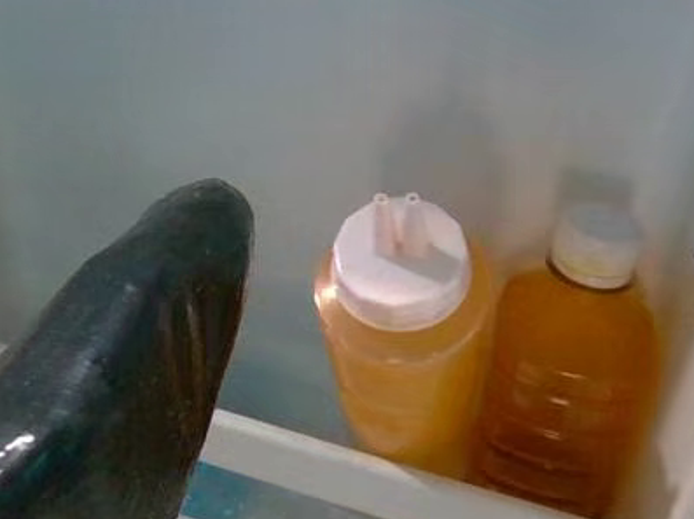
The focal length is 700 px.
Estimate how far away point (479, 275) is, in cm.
21.9
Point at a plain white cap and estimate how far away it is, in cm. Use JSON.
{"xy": [596, 245], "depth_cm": 22.0}
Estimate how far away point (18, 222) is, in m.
0.328
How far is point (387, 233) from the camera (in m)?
0.207
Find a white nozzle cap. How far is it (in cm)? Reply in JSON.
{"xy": [399, 268], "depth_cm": 20.4}
